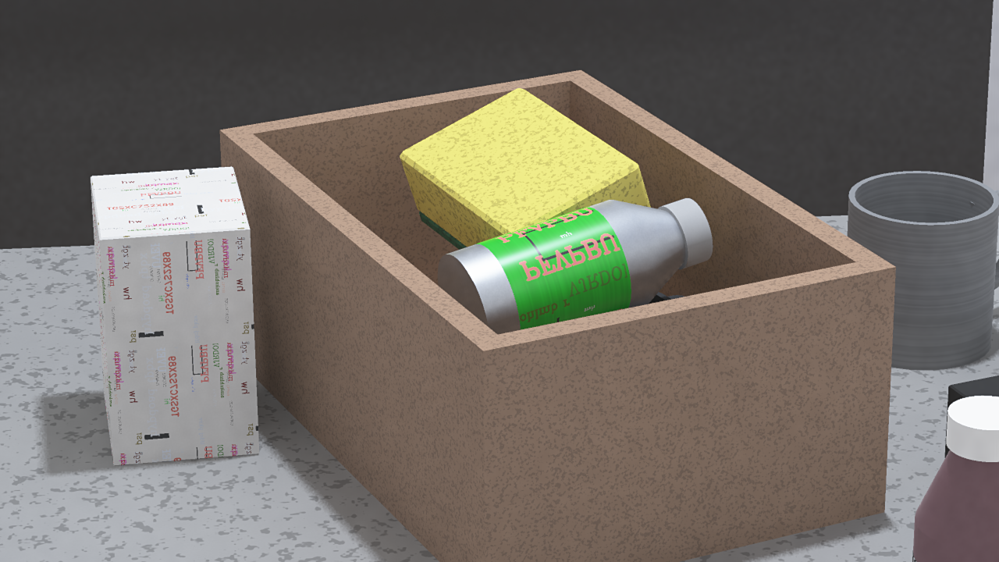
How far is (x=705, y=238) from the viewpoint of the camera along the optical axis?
1.39 meters

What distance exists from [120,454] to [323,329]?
112 mm

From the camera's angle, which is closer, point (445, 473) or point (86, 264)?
point (445, 473)

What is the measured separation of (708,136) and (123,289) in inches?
28.92

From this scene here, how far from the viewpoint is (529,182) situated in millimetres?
1425

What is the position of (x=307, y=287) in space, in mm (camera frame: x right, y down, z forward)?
(-90, 3, 1440)

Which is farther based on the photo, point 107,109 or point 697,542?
point 107,109

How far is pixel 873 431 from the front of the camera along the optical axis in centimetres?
137.1

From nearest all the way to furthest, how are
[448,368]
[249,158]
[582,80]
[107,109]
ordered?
1. [448,368]
2. [249,158]
3. [582,80]
4. [107,109]

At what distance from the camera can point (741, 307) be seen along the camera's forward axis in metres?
1.31

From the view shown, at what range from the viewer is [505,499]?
1.29m

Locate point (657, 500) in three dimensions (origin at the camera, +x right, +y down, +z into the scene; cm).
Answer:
(6.8, 9.5, 133.1)

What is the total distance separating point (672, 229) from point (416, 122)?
8.41 inches

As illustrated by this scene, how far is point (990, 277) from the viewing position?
5.031ft

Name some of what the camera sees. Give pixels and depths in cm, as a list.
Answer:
- sponge [513,171]: 143.6 cm

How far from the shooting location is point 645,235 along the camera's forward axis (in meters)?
1.36

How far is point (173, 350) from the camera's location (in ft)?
4.67

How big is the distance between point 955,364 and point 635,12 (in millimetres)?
554
